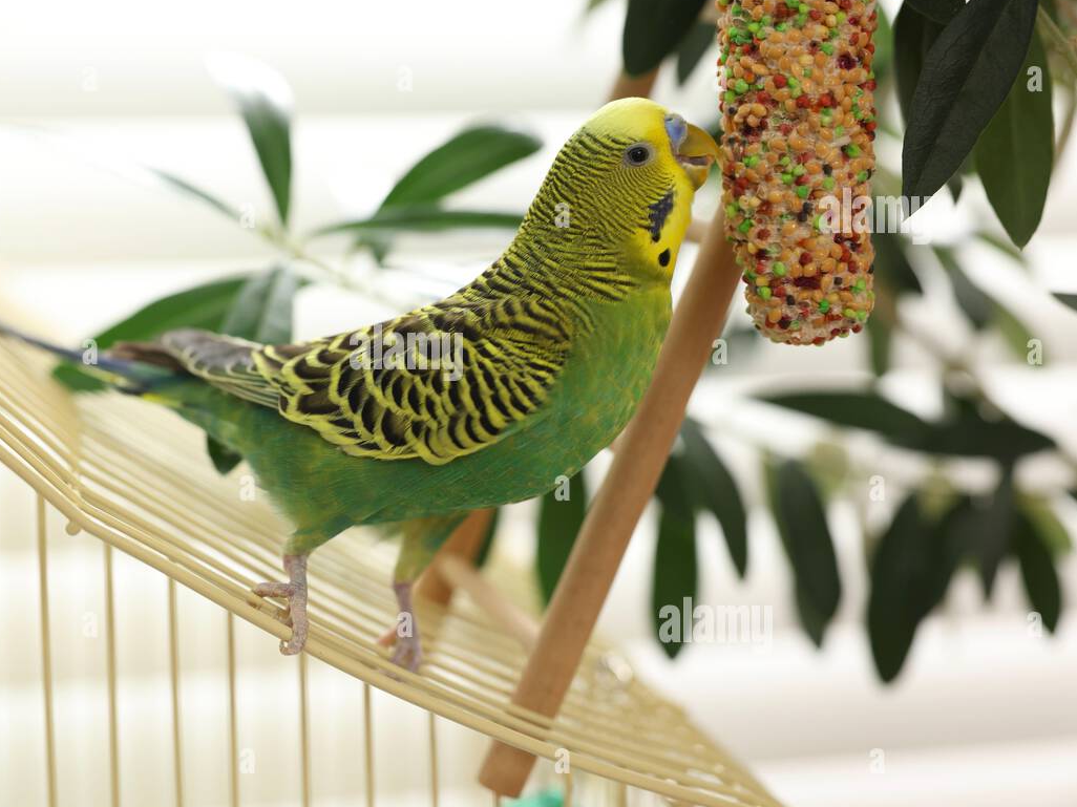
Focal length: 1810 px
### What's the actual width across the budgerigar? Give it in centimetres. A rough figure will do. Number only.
5

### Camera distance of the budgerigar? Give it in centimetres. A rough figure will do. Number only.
44

